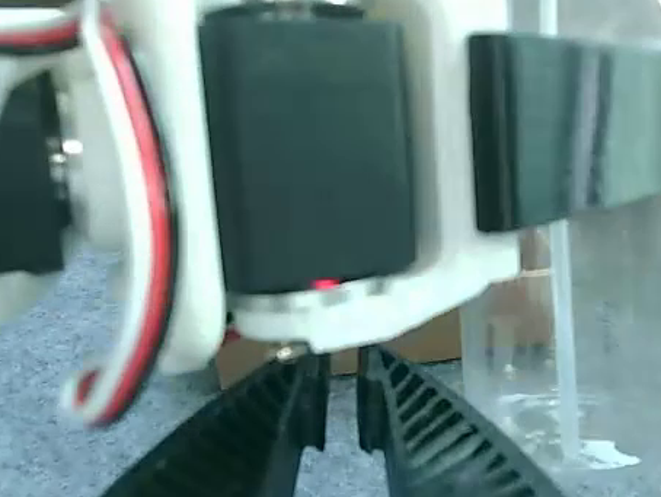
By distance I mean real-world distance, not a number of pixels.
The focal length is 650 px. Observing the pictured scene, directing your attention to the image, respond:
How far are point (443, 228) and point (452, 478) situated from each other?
35 mm

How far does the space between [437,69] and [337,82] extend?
13 mm

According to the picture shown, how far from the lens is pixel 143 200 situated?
0.069m

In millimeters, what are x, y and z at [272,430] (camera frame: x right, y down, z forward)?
(-9, 28, 104)

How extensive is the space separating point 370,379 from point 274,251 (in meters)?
0.048

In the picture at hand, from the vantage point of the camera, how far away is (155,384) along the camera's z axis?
29.7cm

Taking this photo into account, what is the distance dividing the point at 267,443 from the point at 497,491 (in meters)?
0.035

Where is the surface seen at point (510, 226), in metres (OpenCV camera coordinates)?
(0.023, -0.003, 0.082)

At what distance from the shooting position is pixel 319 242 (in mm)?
78

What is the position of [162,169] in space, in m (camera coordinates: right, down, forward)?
(-0.017, -0.008, 0.070)

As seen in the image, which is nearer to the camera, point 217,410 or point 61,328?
point 217,410

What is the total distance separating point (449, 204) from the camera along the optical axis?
0.270 feet

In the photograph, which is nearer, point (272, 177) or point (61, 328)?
point (272, 177)

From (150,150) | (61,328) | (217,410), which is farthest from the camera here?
(61,328)

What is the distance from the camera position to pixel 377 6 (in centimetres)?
8.0

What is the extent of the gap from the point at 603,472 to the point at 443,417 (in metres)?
0.169

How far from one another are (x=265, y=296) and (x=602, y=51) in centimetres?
5.2

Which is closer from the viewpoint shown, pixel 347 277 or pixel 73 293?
pixel 347 277

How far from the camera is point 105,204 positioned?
7.7 cm

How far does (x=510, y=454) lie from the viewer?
0.094 metres

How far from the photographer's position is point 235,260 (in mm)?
74

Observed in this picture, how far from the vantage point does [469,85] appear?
0.263ft

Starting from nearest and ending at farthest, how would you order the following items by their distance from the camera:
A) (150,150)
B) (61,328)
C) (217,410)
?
(150,150) < (217,410) < (61,328)
